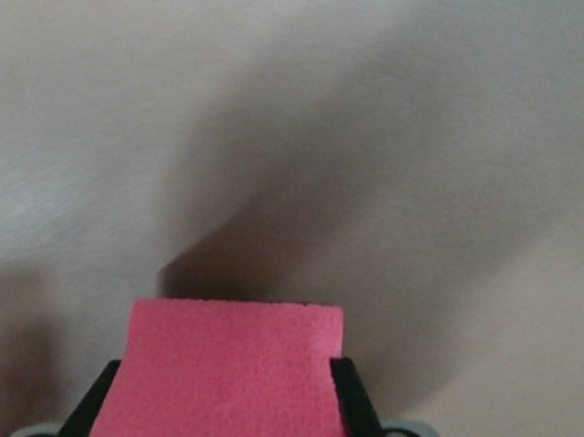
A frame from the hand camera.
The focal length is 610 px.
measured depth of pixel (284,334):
16 cm
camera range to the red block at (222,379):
14 cm
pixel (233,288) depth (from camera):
18 cm
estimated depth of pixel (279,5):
16 cm
